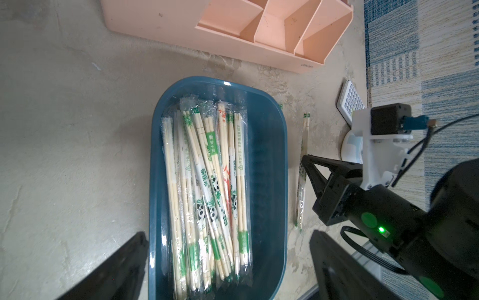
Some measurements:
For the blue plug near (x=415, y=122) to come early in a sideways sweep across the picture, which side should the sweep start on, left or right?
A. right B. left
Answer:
A
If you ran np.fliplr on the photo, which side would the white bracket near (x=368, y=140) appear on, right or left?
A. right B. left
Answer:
B
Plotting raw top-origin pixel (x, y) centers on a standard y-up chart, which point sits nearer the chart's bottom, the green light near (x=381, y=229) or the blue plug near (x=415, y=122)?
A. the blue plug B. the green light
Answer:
A
